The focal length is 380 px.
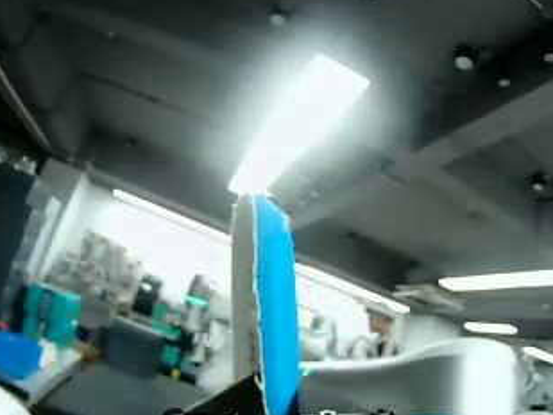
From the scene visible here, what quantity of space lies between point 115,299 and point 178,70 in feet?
9.830

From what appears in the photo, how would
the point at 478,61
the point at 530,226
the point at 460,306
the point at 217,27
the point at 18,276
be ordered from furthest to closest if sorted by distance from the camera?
the point at 460,306, the point at 530,226, the point at 217,27, the point at 478,61, the point at 18,276

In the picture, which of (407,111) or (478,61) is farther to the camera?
(407,111)

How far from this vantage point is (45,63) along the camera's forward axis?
3.310 metres

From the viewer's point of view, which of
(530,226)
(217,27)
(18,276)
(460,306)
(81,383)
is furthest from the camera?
(460,306)

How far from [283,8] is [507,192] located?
2.434 meters

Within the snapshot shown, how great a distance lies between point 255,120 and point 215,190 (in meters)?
1.821

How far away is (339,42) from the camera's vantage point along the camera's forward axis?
91.80 inches

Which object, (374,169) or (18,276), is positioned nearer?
(18,276)

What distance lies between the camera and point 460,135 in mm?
2206

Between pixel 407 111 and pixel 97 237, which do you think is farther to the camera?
pixel 97 237

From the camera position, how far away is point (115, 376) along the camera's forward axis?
179.7 centimetres

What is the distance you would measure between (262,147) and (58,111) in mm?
2829

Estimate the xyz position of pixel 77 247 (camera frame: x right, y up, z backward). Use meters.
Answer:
(-2.671, -0.493, -4.578)

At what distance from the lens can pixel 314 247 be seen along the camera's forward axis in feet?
16.521

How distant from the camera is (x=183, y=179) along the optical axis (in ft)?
16.387

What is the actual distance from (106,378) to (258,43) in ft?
7.820

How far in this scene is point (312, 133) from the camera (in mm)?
2480

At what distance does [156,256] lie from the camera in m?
4.868

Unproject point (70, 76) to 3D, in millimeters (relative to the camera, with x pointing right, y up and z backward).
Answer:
(-2359, 1573, -3737)

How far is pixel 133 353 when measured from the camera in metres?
2.070

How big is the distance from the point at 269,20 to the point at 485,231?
9.744ft

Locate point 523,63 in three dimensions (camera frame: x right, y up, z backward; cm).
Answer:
(139.9, 86.1, -172.0)
